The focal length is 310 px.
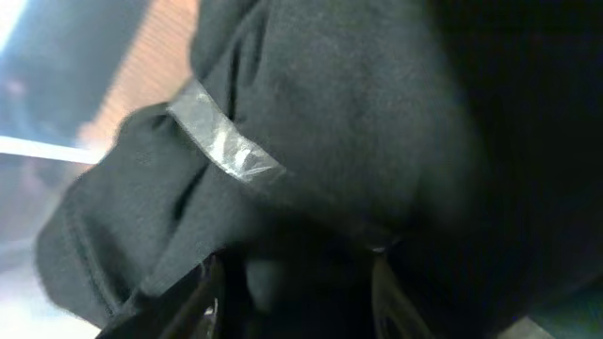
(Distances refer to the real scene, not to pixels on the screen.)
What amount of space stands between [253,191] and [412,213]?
0.057m

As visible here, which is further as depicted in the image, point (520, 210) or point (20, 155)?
point (20, 155)

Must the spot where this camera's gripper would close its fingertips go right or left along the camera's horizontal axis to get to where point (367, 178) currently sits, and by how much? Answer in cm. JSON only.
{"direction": "right", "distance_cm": 2.5}

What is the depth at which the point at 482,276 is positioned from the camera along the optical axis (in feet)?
0.322

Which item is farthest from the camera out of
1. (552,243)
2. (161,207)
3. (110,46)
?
(110,46)

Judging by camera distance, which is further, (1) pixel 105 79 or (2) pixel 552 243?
(1) pixel 105 79

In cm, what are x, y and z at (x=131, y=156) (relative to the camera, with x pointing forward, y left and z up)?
(13.4, 7.4, 0.5)

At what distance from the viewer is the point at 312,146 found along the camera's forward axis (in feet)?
0.369

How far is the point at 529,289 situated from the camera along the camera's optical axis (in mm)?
97

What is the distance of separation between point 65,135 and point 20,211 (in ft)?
0.202

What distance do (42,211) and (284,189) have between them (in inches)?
7.10

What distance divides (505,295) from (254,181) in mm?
92

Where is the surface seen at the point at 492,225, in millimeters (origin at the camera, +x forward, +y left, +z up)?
(101, -64, -19)

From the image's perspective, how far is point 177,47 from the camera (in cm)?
17.4

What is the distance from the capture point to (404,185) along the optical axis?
106mm

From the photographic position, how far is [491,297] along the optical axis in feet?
0.319

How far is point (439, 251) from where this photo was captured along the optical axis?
102 mm

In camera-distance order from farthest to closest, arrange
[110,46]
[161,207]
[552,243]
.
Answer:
[110,46] → [161,207] → [552,243]

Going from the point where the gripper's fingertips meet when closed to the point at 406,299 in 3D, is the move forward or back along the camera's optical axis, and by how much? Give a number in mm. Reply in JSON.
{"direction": "back", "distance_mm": 27}

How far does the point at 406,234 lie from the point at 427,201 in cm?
1.3

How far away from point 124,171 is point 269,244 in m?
0.075

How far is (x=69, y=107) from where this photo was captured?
0.190 m

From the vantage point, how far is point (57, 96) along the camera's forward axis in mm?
192

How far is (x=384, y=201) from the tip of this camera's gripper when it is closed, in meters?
0.040

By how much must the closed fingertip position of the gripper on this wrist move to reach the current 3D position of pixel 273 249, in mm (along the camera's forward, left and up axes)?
(10, 8, 7)

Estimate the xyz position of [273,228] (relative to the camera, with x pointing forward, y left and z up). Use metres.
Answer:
(0.108, 0.009, -0.021)
